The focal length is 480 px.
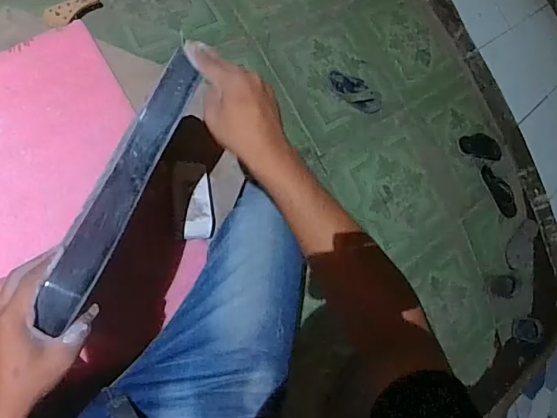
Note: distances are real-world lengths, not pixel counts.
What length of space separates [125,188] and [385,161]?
1083mm

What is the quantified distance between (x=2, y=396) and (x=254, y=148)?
0.331m

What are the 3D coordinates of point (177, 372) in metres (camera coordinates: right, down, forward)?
(-0.110, 0.203, 0.567)

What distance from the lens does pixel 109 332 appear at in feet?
2.224

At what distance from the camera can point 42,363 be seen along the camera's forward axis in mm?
365

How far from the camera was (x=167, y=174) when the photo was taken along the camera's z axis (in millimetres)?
720

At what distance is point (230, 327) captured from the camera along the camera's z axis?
0.603m

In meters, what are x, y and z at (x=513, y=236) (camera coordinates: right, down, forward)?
(0.862, 0.130, 1.581)

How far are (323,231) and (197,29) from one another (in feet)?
3.237

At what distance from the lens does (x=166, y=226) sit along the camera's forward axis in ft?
2.332

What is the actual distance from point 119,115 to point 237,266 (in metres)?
0.307

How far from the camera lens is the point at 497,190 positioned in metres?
1.572

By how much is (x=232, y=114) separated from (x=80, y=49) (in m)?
0.392

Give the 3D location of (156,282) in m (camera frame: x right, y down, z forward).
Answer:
(-0.177, 0.110, 0.700)

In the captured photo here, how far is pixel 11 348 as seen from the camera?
0.353m

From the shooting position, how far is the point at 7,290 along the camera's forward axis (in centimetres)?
37.4

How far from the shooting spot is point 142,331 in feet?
2.215
